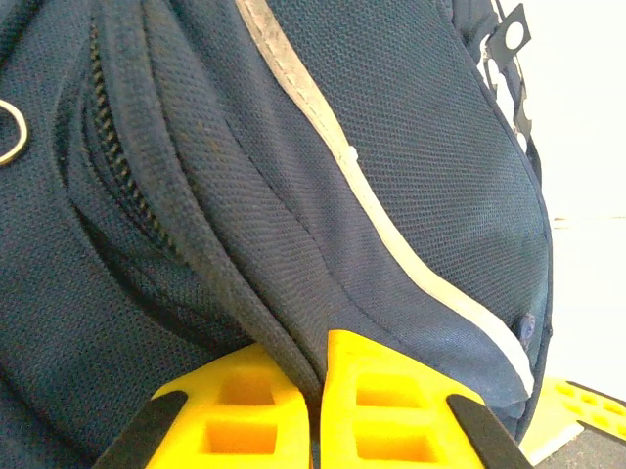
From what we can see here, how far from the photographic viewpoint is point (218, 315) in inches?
3.09

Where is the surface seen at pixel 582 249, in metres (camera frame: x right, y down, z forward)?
(0.526, 0.033, 0.736)

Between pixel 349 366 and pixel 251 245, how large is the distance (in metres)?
0.030

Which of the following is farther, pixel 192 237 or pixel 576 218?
pixel 576 218

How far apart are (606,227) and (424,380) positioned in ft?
2.810

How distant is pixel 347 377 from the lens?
0.227ft

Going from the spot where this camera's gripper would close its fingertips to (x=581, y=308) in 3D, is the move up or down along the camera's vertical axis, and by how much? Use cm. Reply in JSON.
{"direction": "down", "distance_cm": 10.9}

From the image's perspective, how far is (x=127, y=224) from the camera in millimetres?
71

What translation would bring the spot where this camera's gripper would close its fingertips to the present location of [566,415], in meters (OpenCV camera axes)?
(0.125, 0.061, 0.091)

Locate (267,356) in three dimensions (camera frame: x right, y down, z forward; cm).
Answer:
(-0.9, 2.5, 7.6)

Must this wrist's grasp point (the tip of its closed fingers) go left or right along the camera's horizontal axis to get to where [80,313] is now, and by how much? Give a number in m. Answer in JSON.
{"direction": "left", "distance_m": 0.048}

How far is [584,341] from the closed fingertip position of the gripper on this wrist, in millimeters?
763

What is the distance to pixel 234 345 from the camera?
0.272 feet

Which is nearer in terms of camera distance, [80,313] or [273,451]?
[273,451]

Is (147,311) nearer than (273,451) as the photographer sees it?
No

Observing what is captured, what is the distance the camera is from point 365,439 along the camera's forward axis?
5.9cm

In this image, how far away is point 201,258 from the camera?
0.199 feet

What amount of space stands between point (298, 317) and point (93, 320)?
0.143 feet

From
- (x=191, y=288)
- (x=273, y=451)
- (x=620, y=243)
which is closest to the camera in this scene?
(x=273, y=451)

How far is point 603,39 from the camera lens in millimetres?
431

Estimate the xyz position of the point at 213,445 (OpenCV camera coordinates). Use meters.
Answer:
(-0.016, 0.034, 0.060)

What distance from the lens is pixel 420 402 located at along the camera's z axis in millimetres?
62

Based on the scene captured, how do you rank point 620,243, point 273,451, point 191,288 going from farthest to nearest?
point 620,243, point 191,288, point 273,451

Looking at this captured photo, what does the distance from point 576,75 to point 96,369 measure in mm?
602

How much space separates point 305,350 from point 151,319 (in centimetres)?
3.4

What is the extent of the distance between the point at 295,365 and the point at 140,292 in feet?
0.120

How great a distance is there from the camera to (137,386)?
0.267 feet
